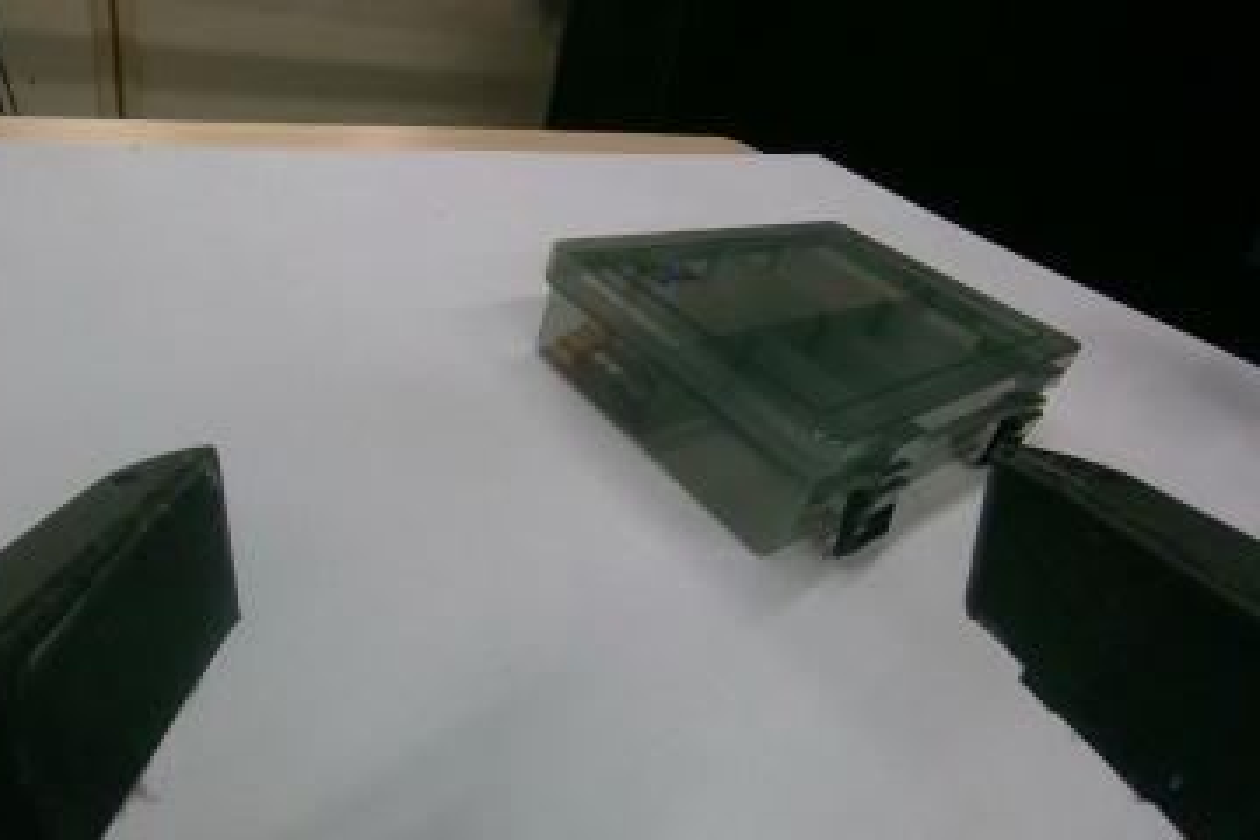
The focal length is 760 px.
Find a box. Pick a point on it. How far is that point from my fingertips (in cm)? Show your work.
Where the fingertips would meet: pixel (590, 471), depth ≈ 11.4 cm
Box: pixel (806, 369), depth ≈ 25.6 cm
Ahead = object depth - fingertip depth = 25.6 - 11.4 = 14.2 cm
Right of the fingertips ≈ 8.5 cm
Down from the fingertips ≈ -2.5 cm
Straight-line distance = sqrt(ahead^2 + right^2 + down^2) = sqrt(14.2^2 + 8.5^2 + (-2.5)^2) = 16.7 cm
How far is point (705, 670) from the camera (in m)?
0.202
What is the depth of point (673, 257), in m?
0.329
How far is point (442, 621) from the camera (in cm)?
19.4
